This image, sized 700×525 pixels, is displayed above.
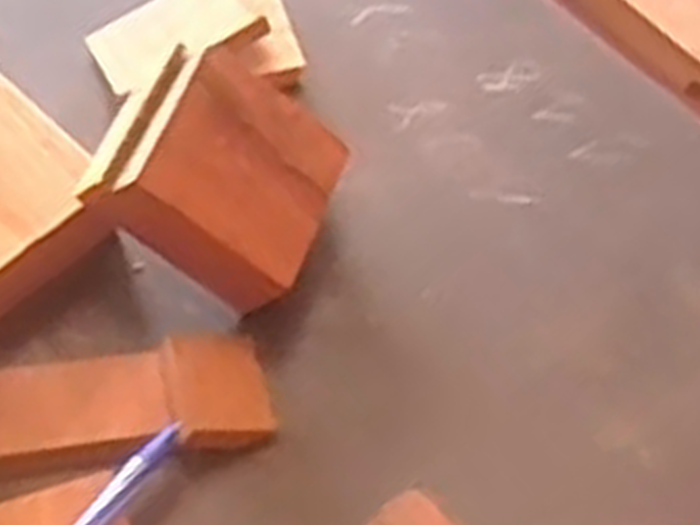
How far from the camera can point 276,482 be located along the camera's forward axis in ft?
1.384

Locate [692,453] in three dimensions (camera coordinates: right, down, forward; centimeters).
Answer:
(9.9, 5.5, 44.1)

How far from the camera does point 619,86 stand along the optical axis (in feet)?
1.677

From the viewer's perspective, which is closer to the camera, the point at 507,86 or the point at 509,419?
the point at 509,419

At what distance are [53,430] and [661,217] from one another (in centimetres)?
20.5

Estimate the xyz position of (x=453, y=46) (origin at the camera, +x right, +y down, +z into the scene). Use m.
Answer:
(0.035, -0.073, 0.513)

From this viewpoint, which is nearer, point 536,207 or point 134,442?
point 134,442

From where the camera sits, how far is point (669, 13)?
5.042ft

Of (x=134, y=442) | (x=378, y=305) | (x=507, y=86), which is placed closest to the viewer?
(x=134, y=442)

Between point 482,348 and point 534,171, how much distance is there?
2.72 inches

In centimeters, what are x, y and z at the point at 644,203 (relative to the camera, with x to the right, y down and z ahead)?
(9.4, -1.9, 48.8)

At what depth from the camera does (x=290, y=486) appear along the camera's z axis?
42.2cm

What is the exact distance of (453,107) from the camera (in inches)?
19.62

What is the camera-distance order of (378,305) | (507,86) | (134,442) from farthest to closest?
(507,86) > (378,305) > (134,442)

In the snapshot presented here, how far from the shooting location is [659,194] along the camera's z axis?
489 mm

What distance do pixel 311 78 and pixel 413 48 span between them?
0.038m

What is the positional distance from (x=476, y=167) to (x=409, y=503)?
125 millimetres

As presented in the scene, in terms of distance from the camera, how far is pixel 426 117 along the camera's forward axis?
0.494 metres

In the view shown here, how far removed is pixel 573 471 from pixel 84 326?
0.487ft

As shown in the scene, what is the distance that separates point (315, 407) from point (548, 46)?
163mm

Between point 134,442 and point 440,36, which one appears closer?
point 134,442

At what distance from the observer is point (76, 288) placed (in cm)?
44.6

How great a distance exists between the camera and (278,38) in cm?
49.2
